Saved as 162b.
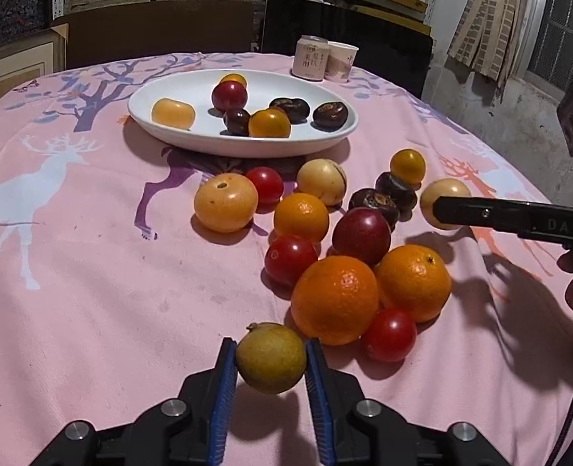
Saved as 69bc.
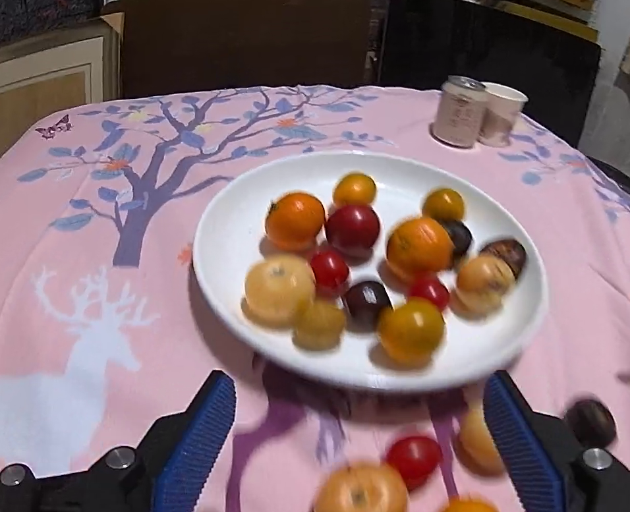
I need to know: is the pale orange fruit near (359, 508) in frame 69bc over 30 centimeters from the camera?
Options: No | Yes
No
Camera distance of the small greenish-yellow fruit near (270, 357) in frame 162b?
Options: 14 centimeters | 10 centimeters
10 centimeters
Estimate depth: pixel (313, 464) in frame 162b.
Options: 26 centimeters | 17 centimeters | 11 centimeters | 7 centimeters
11 centimeters
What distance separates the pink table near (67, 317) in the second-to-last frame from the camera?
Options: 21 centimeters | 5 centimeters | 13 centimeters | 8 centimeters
13 centimeters
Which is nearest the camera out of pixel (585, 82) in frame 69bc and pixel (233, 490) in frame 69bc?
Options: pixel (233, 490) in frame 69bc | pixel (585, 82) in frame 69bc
pixel (233, 490) in frame 69bc
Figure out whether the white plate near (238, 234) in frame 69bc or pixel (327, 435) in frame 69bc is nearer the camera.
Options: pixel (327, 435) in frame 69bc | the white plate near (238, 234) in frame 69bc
pixel (327, 435) in frame 69bc
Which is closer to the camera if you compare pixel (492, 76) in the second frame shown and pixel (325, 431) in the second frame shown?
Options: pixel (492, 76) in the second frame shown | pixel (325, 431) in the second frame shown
pixel (325, 431) in the second frame shown
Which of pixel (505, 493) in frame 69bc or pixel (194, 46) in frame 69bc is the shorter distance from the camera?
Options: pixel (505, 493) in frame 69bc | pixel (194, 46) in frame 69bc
pixel (505, 493) in frame 69bc
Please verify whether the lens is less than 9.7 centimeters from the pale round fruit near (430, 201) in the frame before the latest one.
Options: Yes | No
No
